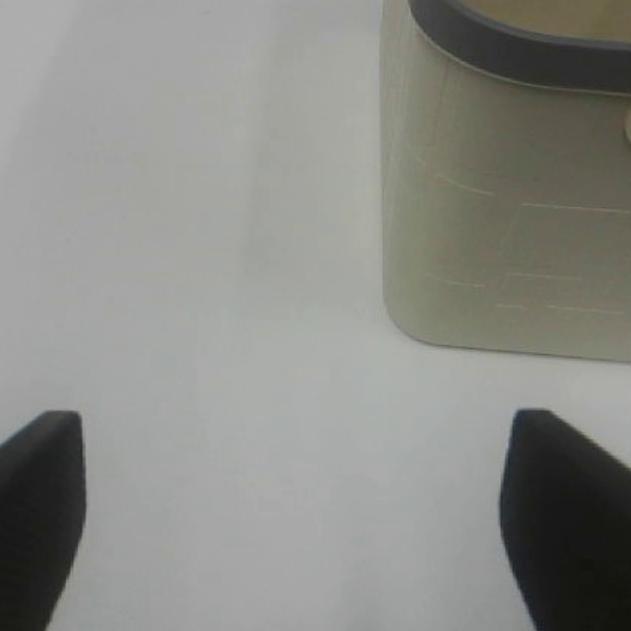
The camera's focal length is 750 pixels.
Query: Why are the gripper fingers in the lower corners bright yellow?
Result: They are not yellow; they are black.
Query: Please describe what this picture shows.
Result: The picture shows part of a beige container with a dark rim on a plain white surface, with two dark gripper fingers at the lower edges.
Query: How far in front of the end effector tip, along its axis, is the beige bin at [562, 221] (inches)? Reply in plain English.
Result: 8.1 inches more.
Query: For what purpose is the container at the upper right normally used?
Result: Holding or storing items
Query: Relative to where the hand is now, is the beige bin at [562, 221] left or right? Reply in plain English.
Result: Should be right.
